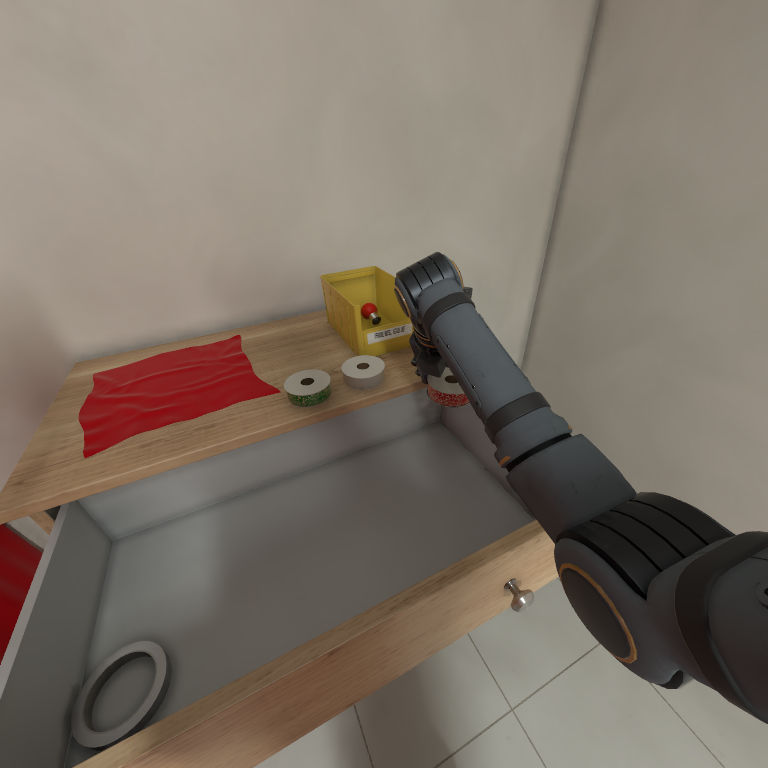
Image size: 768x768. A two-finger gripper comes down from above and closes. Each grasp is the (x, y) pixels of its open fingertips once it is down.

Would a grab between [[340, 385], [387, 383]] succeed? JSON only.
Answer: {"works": true}

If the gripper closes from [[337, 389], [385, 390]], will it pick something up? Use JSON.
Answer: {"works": false, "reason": "slips"}

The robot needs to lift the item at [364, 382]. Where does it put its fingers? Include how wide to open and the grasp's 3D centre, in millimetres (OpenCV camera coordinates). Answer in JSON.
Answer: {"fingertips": [[340, 377], [386, 373]], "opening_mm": 90, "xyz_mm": [-40, -16, 669]}

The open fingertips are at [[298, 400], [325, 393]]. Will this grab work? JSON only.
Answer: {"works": false, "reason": "too_narrow"}

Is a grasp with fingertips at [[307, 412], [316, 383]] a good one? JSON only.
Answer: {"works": false, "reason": "finger_hits_object"}

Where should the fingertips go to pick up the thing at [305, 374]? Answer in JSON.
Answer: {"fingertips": [[284, 396], [333, 386]]}

